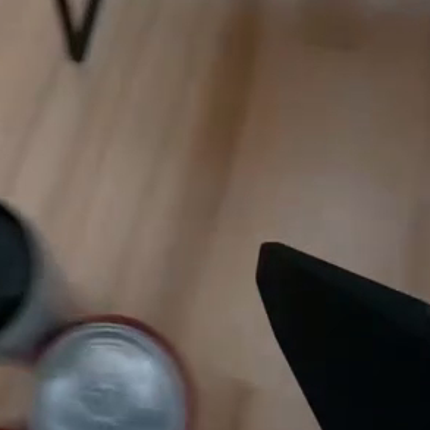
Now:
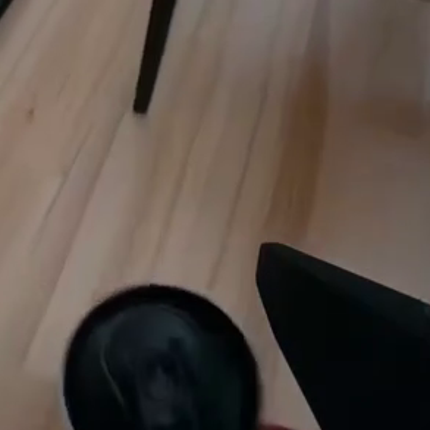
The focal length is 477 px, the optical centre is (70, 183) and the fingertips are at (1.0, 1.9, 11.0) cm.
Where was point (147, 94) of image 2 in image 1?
[82, 44]
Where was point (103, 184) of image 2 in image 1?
[42, 132]
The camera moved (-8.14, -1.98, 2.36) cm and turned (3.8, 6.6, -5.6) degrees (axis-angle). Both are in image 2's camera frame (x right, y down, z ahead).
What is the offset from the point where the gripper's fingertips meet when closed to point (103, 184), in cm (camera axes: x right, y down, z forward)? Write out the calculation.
In image 1: (42, 132)
Lens distortion: small
With the camera's turn undone = (42, 132) rotated by (-3.8, -6.6, 5.6) degrees = (-10, 158)
Parallax in x = -10 − 103 = -113 px
Pixels from centre = -10 − 70 = -80 px
Depth = (focal length × move right − pixels from centre × move ahead) / parallax = (477 × (-8.14) − (-80) × 2.36) / (-113) = (-3882.78 − (-188.8)) / (-113) = -3693.98 / (-113) = 32.7 cm
Right of the camera = (x − centre x) × depth / focal length = (103 − 70) × 32.7 / 477 = 2.3 cm
Down from the camera = (y − centre y) × depth / focal length = (184 − 183) × 32.7 / 477 = 0.1 cm
Offset = (right, down, depth) − fingertips = (2.3, 0.1, 32.7) − (1.0, 1.9, 11.0) = (1.3, -1.8, 21.7) cm
If I closed now, would that point be between the fingertips? no
